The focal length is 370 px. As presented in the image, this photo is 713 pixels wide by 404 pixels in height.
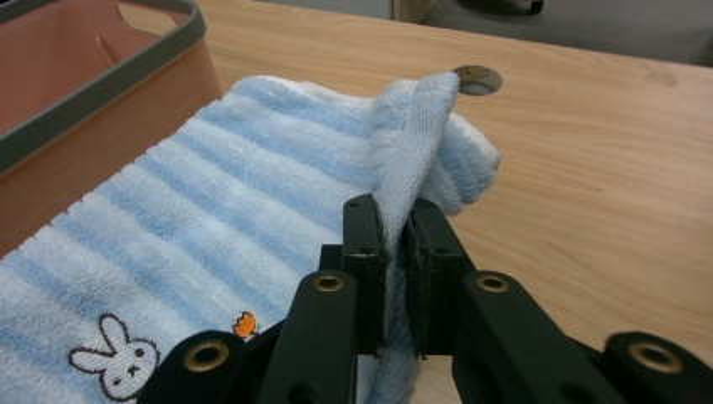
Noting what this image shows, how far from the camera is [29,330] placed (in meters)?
0.098

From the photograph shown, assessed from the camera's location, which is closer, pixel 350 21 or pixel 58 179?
pixel 58 179

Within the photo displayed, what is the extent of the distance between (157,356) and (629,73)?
0.402 meters

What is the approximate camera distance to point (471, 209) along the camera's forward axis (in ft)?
0.790

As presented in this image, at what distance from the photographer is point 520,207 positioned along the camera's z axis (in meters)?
0.239

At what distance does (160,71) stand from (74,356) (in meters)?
0.208

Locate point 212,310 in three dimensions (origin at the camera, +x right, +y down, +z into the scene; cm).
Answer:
(-4.7, 3.5, 11.9)

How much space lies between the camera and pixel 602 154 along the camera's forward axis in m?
0.262

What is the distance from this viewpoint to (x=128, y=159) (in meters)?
0.257

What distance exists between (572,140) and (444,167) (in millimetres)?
203

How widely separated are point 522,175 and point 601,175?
5.2 centimetres

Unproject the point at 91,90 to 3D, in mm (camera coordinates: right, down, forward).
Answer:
(-156, -66, 214)

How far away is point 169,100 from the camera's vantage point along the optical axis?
0.267 metres

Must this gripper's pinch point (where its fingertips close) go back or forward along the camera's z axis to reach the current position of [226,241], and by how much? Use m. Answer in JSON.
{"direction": "forward", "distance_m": 0.026}

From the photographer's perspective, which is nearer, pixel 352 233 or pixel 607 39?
pixel 352 233

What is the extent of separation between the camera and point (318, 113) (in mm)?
178

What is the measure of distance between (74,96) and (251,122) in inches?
4.60

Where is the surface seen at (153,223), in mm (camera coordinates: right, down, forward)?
(-76, 8, 137)

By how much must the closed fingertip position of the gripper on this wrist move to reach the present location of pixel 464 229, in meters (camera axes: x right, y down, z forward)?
(0.060, 0.011, 0.119)

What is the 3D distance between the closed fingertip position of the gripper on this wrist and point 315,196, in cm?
4.4

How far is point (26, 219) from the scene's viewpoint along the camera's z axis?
0.213 metres

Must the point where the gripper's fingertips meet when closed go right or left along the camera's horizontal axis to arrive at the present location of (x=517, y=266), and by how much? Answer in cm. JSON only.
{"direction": "right", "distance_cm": 8.5}

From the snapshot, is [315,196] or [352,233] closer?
[352,233]

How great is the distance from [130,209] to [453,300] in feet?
0.402

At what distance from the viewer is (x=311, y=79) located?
0.356 meters

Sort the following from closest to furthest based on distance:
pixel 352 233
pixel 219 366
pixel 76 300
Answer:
pixel 219 366
pixel 352 233
pixel 76 300

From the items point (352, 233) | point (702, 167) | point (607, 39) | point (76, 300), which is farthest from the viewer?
point (607, 39)
